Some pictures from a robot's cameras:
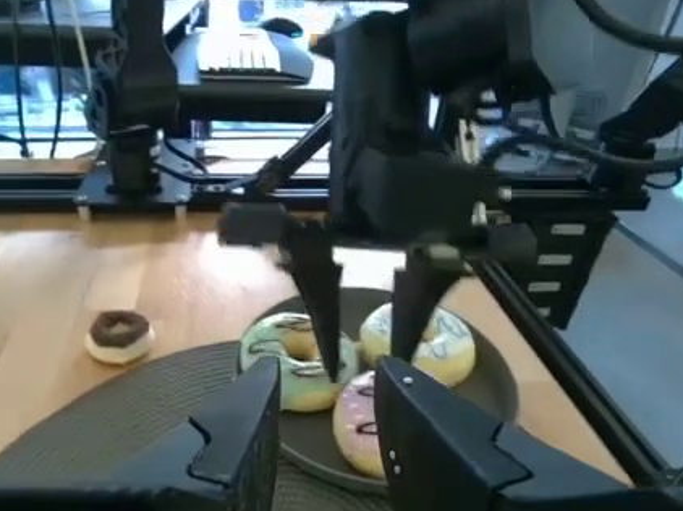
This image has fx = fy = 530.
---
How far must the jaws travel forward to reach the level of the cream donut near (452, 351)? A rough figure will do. 24 centimeters.
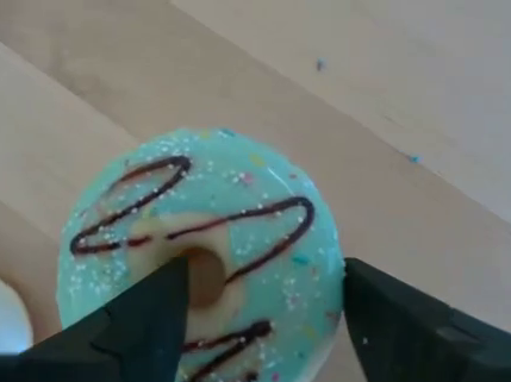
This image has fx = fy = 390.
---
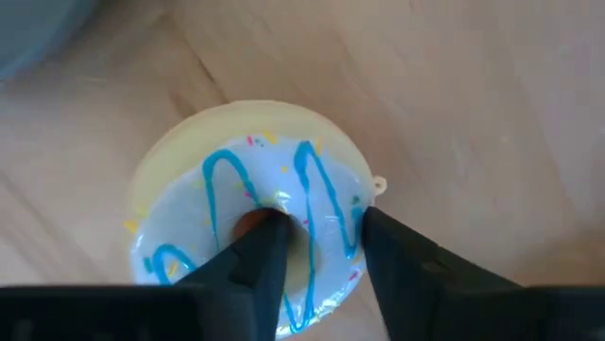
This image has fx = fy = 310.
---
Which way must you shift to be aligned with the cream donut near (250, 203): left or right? Left.
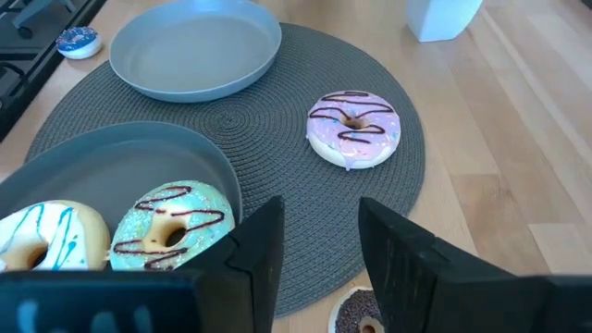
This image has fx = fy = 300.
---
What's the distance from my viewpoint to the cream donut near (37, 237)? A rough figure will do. 19 centimeters.
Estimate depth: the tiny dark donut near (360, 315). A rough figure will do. 18 centimeters.
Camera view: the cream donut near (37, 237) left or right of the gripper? Left.
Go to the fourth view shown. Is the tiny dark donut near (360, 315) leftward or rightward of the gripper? Right.
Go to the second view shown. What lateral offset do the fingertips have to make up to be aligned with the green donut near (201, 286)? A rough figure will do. 2 centimeters to the left.
